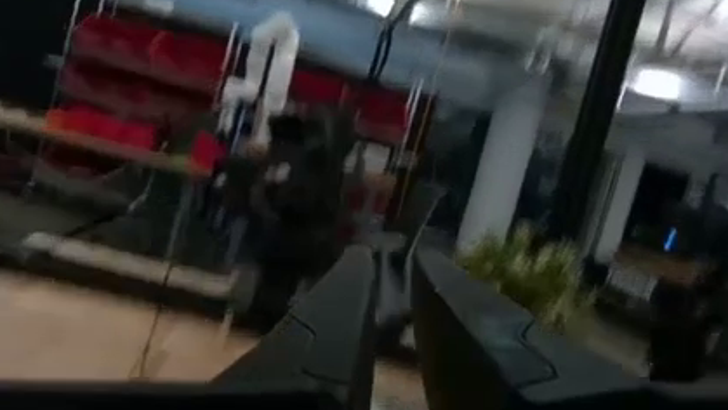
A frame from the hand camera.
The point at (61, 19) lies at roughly 3.64 meters from the camera.
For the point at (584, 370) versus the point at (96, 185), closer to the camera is the point at (584, 370).
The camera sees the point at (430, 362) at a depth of 0.09 meters.
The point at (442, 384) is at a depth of 0.09 meters.
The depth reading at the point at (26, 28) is 3.59 meters.
